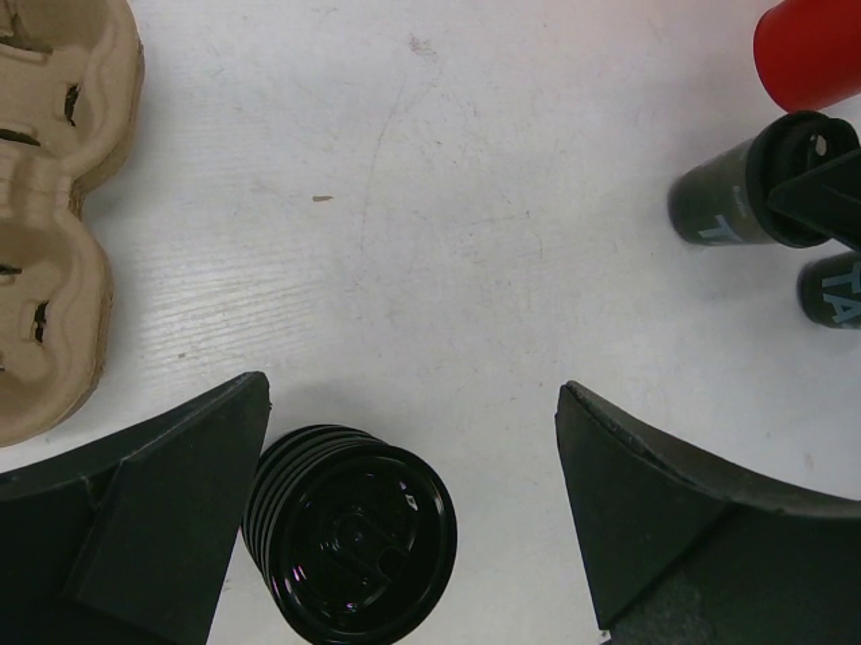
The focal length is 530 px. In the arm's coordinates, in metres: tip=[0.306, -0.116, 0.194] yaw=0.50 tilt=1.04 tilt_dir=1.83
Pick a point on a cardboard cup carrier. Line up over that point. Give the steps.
Cardboard cup carrier: at (54, 229)
Spot straight below the gripper: (311, 386)
Offset right in the image ≈ -0.120 m
Offset up in the image ≈ 0.064 m
Image right, in the arm's axes = (cos(yaw), sin(yaw)) = (cos(0.50), sin(0.50)) = (0.878, 0.479)
Image up, in the arm's axes = (-sin(yaw), cos(yaw)) = (-0.479, 0.878)
Move = offset right * image right + offset up * image up = -0.120 * (0.878, 0.479) + 0.064 * (-0.479, 0.878) = (-0.136, -0.001) m
Target = tip + move = (0.306, -0.116) + (-0.136, -0.001) = (0.170, -0.117) m
Length of the move = sqrt((-0.136)^2 + (-0.001)^2) = 0.136 m
Already lined up (within 0.02 m)? 0.136 >= 0.02, so no
